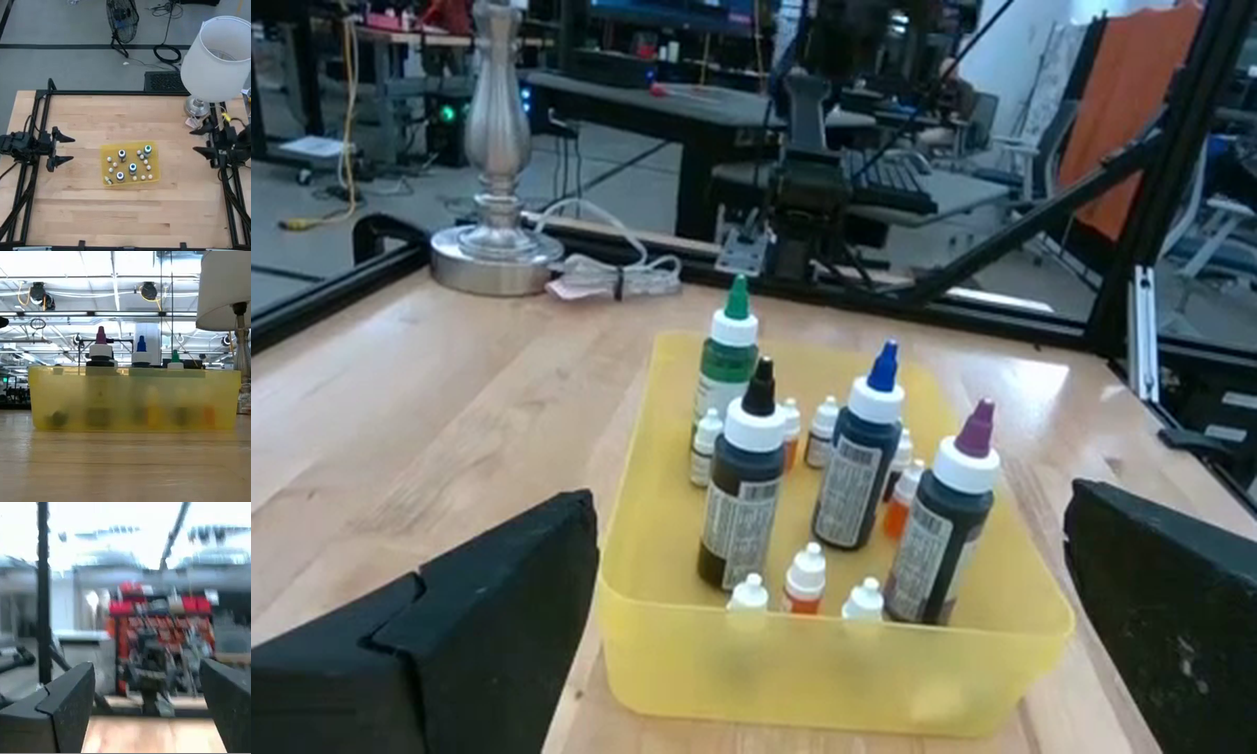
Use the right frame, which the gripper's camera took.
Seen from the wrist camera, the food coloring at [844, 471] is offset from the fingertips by 3.2 centimeters to the right.
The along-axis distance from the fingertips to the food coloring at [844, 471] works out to 22.3 centimeters.
